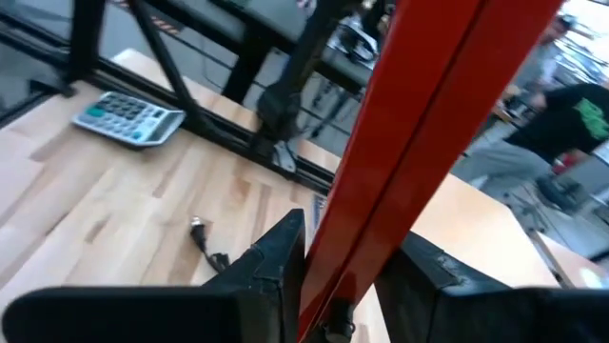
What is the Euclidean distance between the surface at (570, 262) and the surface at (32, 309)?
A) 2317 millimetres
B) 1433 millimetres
A
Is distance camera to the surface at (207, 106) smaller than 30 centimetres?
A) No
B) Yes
A
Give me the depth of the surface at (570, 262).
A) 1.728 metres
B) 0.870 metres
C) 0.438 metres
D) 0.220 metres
A
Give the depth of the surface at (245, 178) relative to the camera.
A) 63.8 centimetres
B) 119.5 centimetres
A
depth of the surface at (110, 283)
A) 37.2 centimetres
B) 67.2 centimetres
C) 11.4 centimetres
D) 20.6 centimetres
A
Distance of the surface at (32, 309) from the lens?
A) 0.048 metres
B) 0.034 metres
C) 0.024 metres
B
